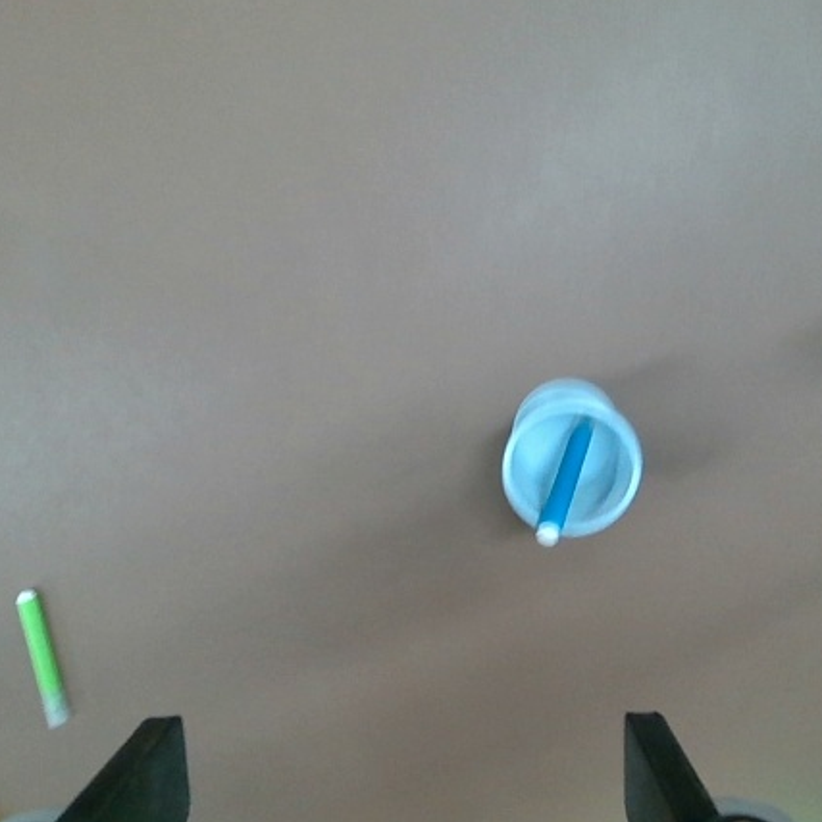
1. With a tolerance of 0.03 meters, is the gripper pointed at the blue marker at pixel (555, 511)? Yes or no?
no
2. Are you pointing at the blue cup closely enough that the miss is under 0.05 meters? Yes or no?
no
3. how far forward must the claw go to be level with the blue marker at pixel (555, 511)
(in m)
0.334
